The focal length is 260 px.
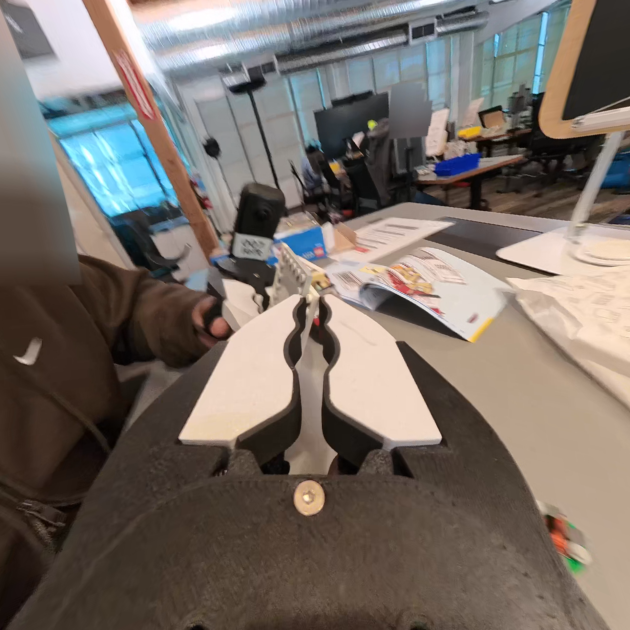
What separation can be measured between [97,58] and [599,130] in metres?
4.74

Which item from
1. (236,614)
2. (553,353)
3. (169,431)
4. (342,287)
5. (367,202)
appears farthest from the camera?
(367,202)

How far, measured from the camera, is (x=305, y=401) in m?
0.28

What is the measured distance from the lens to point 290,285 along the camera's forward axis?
164mm

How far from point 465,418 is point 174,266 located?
30.78 inches

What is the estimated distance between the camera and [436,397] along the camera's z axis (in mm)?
74

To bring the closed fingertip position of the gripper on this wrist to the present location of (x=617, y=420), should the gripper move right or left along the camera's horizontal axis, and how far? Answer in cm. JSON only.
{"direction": "right", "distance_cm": 21.7}

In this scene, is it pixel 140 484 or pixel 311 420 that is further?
pixel 311 420

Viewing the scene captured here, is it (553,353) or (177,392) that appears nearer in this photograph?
(177,392)

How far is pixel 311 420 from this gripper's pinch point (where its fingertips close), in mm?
154

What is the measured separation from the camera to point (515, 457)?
18.5 cm

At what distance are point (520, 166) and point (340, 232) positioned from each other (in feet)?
17.80

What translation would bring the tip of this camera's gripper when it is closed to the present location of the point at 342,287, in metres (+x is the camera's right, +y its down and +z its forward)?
(0.050, -0.041, 0.324)

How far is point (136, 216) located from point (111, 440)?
5.07 metres

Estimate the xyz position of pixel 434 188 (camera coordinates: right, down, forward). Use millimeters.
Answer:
(2136, -2265, 4734)

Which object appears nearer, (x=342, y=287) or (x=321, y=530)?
(x=321, y=530)

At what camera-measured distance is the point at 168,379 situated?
358 millimetres

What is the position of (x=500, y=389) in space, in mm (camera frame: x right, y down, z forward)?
(163, 65, 232)

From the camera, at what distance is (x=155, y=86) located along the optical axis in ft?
11.89

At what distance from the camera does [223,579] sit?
0.133 feet

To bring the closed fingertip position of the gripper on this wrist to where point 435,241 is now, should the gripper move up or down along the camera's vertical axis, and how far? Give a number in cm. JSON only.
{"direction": "up", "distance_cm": 14.5}

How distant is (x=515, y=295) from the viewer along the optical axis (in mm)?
337

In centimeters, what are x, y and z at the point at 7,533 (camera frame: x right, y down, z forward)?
(-20.6, 14.7, 17.7)

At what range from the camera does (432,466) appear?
58 millimetres

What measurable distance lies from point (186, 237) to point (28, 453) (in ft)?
13.15

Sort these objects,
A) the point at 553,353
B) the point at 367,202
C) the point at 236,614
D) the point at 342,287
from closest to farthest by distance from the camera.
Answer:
1. the point at 236,614
2. the point at 553,353
3. the point at 342,287
4. the point at 367,202

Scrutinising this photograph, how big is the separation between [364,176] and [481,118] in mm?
3540
